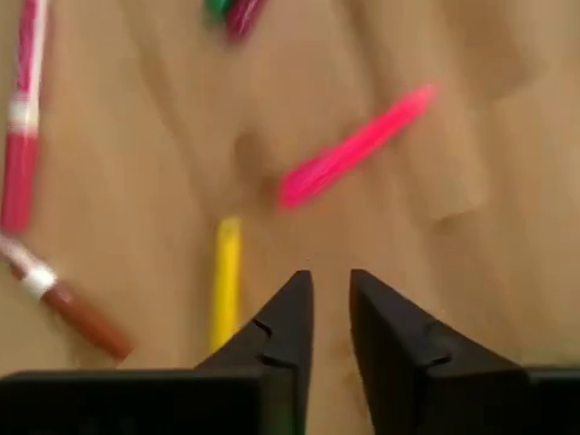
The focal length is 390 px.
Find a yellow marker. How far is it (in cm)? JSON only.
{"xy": [230, 231], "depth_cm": 18.7}
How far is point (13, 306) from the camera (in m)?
0.183
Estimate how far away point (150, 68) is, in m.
0.183
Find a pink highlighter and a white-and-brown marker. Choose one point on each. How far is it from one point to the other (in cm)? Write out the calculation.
Pink highlighter: pixel (326, 168), depth ≈ 18.5 cm
White-and-brown marker: pixel (30, 271), depth ≈ 17.4 cm
Gap in the image plane ≈ 14.1 cm
Depth gap = 18.5 − 17.4 = 1.1 cm
Straight-line distance = √(gap in the image plane² + depth gap²) = √(14.1² + 1.1²) = 14.1 cm
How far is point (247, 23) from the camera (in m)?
0.182
